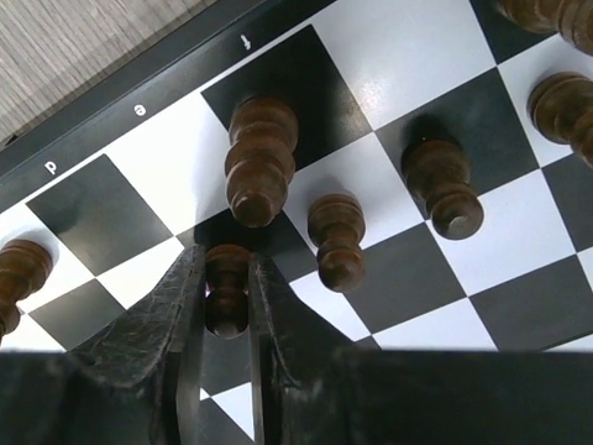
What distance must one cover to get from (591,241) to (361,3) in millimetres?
94

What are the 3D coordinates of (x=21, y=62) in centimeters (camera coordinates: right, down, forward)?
(-7.7, -4.5, 14.0)

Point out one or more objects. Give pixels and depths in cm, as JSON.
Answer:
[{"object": "dark pawn", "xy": [229, 288], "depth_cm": 13.7}]

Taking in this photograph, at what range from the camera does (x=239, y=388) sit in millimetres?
191

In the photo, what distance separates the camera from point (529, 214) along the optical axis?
5.99 inches

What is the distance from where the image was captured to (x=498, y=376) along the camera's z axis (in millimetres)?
35

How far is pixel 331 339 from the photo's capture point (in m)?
0.088

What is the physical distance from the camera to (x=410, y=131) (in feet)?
0.451

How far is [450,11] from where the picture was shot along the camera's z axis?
0.121 meters

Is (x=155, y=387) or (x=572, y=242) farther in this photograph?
(x=572, y=242)

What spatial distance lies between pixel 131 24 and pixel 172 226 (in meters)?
0.057

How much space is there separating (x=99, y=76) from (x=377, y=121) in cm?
7.7

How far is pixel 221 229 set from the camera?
15.3 centimetres

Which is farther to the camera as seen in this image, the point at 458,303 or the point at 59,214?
the point at 458,303

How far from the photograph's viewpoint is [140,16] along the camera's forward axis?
0.135 m

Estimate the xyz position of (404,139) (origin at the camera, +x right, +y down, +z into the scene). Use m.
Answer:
(0.027, -0.021, 0.139)

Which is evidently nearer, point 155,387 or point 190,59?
point 155,387

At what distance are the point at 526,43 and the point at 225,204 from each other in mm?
83
